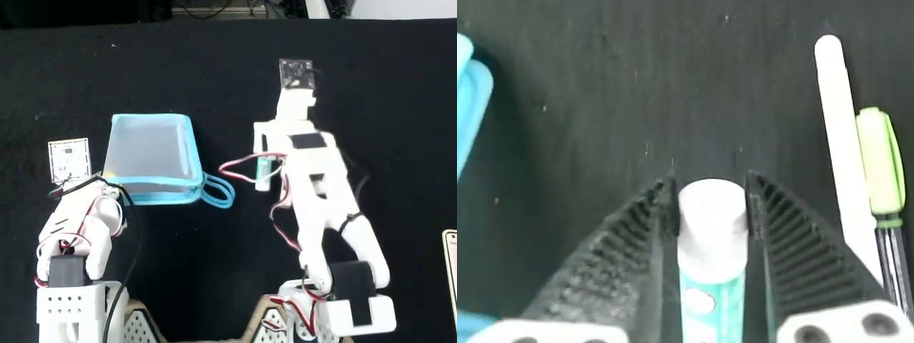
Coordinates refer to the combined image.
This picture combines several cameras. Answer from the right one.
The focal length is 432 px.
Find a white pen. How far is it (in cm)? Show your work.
Position in the image: (840, 138)
Edges: (832, 164), (861, 159)
Apparent size = √((861 − 832)² + (164 − 159)²) = 29 px
Actual size ≈ 1.2 cm
Depth = focal length × actual size / apparent size = 432 × 1.2 / 29 = 17.9 cm
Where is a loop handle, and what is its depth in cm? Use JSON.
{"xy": [457, 112], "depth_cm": 17.7}
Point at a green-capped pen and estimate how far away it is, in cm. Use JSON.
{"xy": [881, 166], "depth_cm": 17.4}
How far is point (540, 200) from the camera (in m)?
0.20
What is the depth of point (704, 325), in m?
0.14
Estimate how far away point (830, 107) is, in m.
0.18
